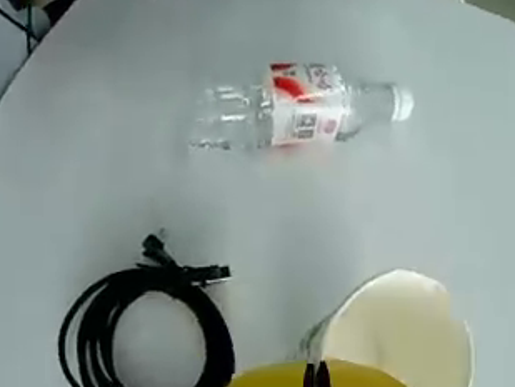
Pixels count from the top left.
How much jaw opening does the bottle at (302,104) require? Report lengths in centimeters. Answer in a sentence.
To fit around the bottle at (302,104), the fingers should spread 5.8 cm.
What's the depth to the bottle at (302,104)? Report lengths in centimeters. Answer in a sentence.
Relative to the camera, the bottle at (302,104) sits at a depth of 23.0 cm.
